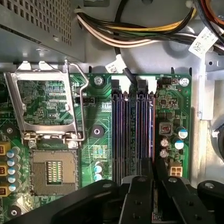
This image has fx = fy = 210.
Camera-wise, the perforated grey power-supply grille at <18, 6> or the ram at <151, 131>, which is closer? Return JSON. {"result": "perforated grey power-supply grille"}
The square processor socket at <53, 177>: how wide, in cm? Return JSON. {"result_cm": 3.8}
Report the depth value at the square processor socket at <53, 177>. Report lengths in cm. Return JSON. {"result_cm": 18.8}
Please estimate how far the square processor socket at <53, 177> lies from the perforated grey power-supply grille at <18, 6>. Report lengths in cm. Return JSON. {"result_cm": 15.2}
